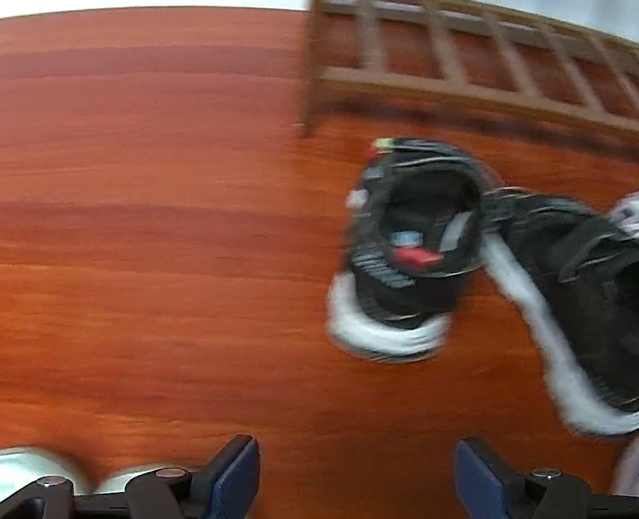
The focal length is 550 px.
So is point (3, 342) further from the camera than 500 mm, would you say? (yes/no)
no
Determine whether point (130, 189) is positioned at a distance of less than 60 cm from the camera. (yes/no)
yes
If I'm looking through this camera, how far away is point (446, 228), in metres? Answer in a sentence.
Seen from the camera, point (446, 228) lies at a depth of 0.331 m.
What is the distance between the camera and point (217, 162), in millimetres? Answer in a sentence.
The depth of point (217, 162) is 422 mm.
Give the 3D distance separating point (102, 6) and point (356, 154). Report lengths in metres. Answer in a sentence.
The 3D distance between point (102, 6) and point (356, 154) comes to 0.418 m.
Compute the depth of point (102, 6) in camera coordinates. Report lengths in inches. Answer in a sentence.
In this image, the depth of point (102, 6) is roughly 23.8 in.
